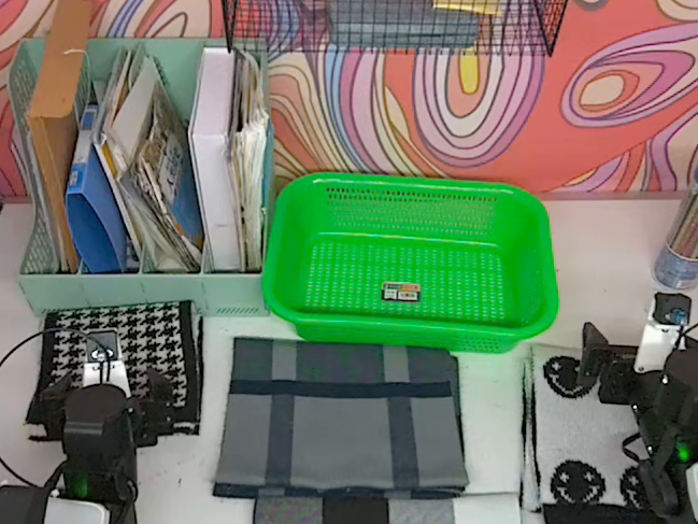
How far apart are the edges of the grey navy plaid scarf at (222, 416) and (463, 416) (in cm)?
30.0
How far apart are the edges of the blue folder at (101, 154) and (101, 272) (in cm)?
15.8
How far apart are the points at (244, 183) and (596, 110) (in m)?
0.535
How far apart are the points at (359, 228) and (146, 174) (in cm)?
34.1
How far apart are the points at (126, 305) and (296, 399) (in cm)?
26.2
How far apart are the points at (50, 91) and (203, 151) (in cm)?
18.3
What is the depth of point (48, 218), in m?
0.987
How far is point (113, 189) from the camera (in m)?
0.996
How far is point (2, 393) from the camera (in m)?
0.771
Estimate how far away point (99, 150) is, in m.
0.945
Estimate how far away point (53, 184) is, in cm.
91.4
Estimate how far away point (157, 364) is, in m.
0.987
